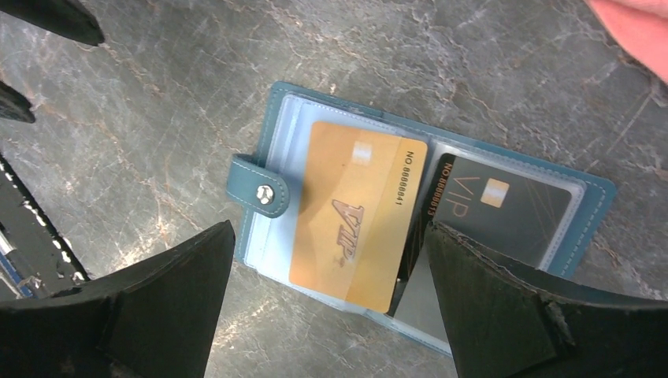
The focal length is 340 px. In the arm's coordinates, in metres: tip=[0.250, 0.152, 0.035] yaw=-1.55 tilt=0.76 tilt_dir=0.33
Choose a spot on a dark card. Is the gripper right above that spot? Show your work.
Dark card: pixel (506, 209)
Spot straight below the gripper: (337, 220)
Offset right in the picture ~ 0.075 m
Offset up in the picture ~ 0.008 m
Picture right, in the arm's axes = (cos(yaw), sin(yaw)) = (cos(-1.55), sin(-1.55)) = (0.021, -1.000)
Picture up, in the arm's axes = (-sin(yaw), cos(yaw)) = (1.000, 0.021)
Move = offset right * picture right + offset up * picture up = 0.075 * (0.021, -1.000) + 0.008 * (1.000, 0.021) = (0.010, -0.075) m
New position = tip + move = (0.250, 0.152) + (0.010, -0.075) = (0.260, 0.077) m
Distance to move = sqrt(0.010**2 + (-0.075)**2) = 0.076 m
Lined up (within 0.02 m)? 0.076 >= 0.02, so no
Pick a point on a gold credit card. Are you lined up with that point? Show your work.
Gold credit card: pixel (365, 164)
Spot straight below the gripper: (337, 220)
Offset right in the picture ~ 0.014 m
Offset up in the picture ~ 0.027 m
Picture right, in the arm's axes = (cos(yaw), sin(yaw)) = (cos(-1.55), sin(-1.55)) = (0.021, -1.000)
Picture up, in the arm's axes = (-sin(yaw), cos(yaw)) = (1.000, 0.021)
Move = offset right * picture right + offset up * picture up = 0.014 * (0.021, -1.000) + 0.027 * (1.000, 0.021) = (0.027, -0.013) m
New position = tip + move = (0.250, 0.152) + (0.027, -0.013) = (0.277, 0.139) m
Distance to move = sqrt(0.027**2 + (-0.013)**2) = 0.030 m
Lined up (within 0.02 m)? 0.030 >= 0.02, so no
